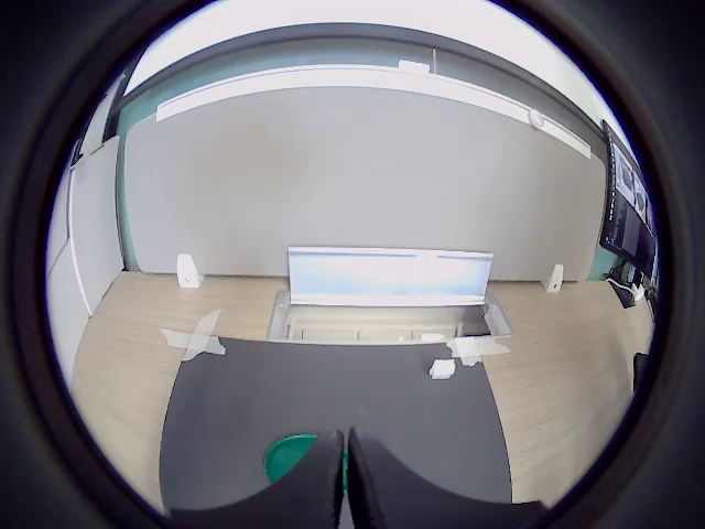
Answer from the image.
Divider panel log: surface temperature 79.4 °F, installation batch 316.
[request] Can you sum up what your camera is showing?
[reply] It shows a desk workspace with a dark mat, a green round object, a small white object and a grey divider panel behind them.
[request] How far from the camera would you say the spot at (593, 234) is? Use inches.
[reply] 17.4
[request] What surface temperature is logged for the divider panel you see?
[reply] The logged surface temperature of the divider panel is 79.4 °F.
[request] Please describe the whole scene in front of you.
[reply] I see a light wooden desk with a dark mat taped onto it, and a round green object lies on the mat partly behind my gripper. A small white object sits near the mat's upper right corner, and behind it an open flap reveals a recessed compartment in the desk. A pale grey divider panel stands at the back, with a monitor off to the right.
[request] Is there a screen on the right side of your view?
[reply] Yes, there is a screen on the right.
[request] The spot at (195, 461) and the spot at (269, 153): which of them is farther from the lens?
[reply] spot at (269, 153)
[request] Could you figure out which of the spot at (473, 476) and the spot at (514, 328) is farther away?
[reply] spot at (514, 328)
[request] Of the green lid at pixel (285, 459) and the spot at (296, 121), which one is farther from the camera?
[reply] spot at (296, 121)
